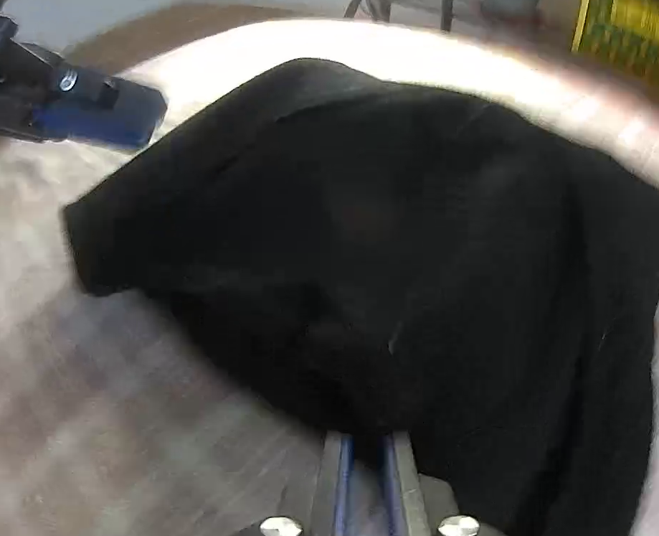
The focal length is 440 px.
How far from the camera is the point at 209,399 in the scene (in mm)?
172

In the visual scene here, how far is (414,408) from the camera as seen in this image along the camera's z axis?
14.1 centimetres

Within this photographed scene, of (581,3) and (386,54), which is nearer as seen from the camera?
(386,54)

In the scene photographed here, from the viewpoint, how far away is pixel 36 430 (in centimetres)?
16.6

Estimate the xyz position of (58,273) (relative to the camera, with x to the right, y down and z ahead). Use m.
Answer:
(-0.177, -0.001, 0.249)

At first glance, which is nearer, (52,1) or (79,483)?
(79,483)

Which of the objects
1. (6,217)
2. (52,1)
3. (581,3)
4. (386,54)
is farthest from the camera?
(52,1)

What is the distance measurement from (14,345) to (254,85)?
0.200m

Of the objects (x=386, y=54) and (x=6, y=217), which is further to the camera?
(x=386, y=54)

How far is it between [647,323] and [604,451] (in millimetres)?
58

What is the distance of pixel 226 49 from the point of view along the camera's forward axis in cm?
52.0

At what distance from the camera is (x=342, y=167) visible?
0.192m

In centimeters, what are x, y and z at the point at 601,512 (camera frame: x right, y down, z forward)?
(9.3, 8.1, 11.2)

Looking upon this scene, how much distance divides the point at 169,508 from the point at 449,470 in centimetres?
10.4

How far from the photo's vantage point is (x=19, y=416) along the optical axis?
0.172 m

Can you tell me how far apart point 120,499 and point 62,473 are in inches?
1.37

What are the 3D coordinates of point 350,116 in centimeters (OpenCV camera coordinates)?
(0.9, -7.1, 19.7)

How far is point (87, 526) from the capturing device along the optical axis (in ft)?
0.438

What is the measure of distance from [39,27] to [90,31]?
13.15 inches

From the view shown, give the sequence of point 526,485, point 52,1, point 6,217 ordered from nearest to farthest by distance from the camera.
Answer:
point 526,485, point 6,217, point 52,1

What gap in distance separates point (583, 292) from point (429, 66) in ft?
1.054

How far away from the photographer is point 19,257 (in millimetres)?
278

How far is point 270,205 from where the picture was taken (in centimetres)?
19.5
